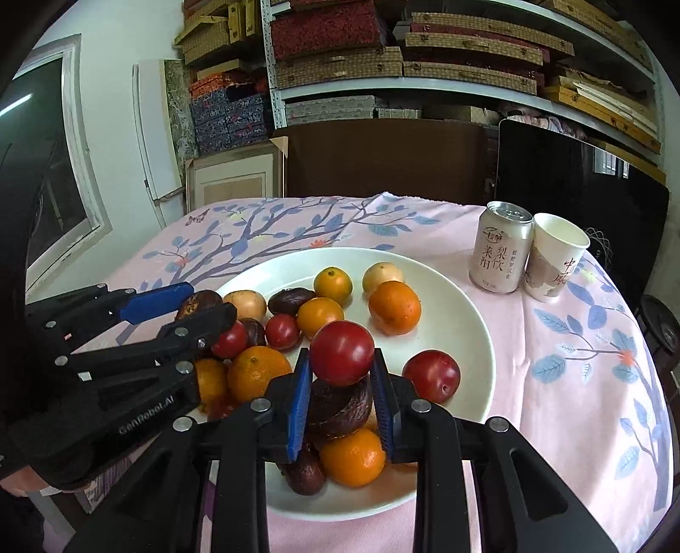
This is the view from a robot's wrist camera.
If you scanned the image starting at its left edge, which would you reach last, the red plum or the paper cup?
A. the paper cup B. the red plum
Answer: A
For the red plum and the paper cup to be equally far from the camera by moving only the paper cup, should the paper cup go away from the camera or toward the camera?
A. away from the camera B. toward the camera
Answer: B
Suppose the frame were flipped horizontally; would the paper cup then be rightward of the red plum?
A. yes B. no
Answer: B
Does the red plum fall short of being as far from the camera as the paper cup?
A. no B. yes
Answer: B
